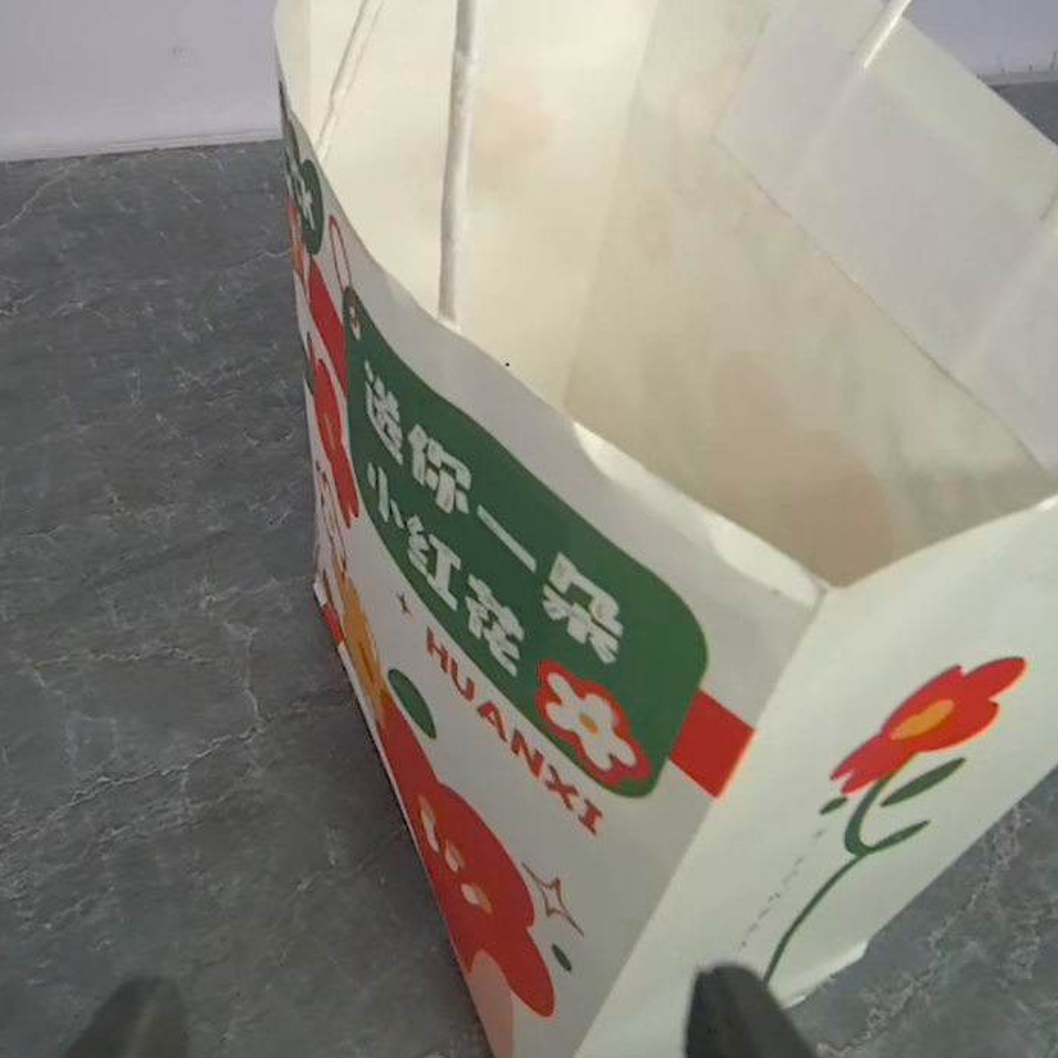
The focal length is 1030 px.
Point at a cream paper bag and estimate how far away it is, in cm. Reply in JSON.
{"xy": [834, 448], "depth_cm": 28.0}
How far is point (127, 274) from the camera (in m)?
0.570
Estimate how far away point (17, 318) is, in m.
0.543
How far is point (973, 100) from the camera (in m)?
0.224
